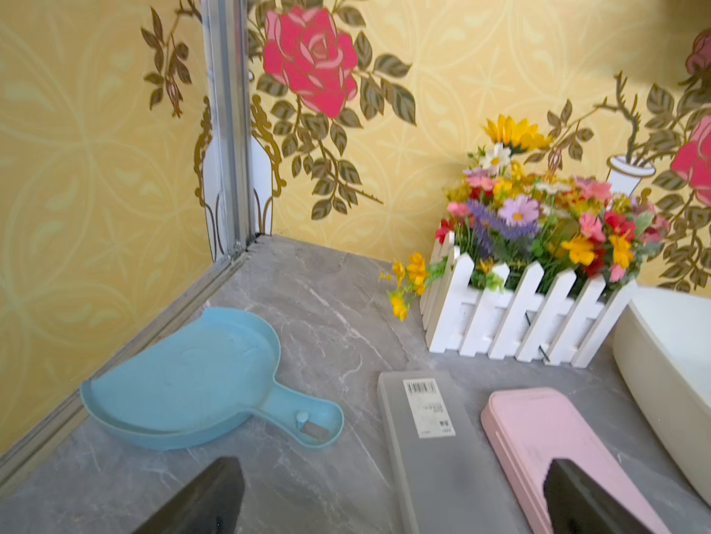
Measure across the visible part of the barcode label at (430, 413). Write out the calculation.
Actual size: about 5.1 cm
Endpoints: (420, 378), (437, 437)
Apparent size = sqrt((437 - 420)^2 + (437 - 378)^2) = 61 px
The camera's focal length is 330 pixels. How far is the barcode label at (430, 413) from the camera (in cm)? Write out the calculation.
Distance = focal length * actual size / apparent size = 330 * 5.1 / 61 = 27.6 cm
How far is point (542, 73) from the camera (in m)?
0.413
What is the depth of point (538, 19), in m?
0.390
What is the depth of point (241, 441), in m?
0.260
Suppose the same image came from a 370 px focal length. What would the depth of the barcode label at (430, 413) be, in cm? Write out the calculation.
Distance = focal length * actual size / apparent size = 370 * 5.1 / 61 = 30.9 cm
